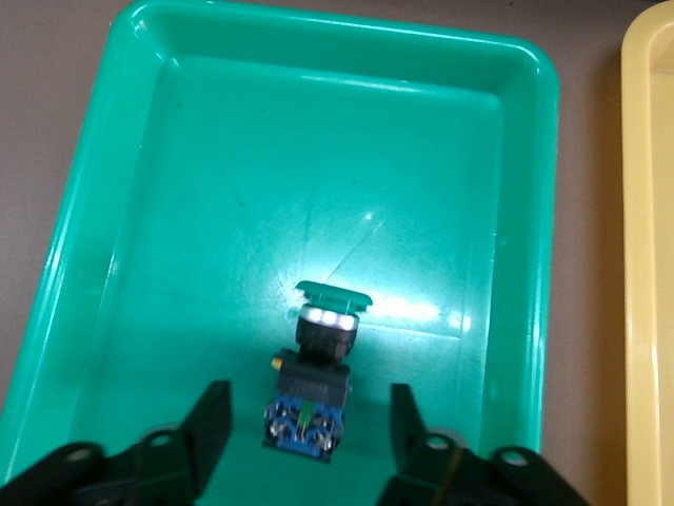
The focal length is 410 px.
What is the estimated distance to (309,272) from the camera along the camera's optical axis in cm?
22.7

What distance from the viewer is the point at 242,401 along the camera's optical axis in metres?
0.21

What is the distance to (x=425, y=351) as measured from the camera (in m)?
0.22

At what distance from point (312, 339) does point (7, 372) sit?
16.9cm

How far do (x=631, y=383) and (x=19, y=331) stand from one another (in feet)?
1.03

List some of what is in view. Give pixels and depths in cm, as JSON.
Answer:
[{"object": "green button", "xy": [321, 337], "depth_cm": 19.4}]

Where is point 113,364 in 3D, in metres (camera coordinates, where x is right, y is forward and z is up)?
(-0.122, 0.218, -0.059)

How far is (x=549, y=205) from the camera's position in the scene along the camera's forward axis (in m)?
0.21

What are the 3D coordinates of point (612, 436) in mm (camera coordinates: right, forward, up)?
(140, 208, -94)

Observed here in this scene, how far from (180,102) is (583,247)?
0.25 m

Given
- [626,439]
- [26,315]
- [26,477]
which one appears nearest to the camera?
[26,477]

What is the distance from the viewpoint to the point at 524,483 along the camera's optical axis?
9.5 centimetres

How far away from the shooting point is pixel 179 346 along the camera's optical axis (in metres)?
0.22

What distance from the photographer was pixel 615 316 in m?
0.22

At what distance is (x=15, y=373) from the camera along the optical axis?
19.4cm

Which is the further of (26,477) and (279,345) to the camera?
(279,345)

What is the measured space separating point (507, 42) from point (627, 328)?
0.16 metres

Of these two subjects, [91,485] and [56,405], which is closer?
[91,485]
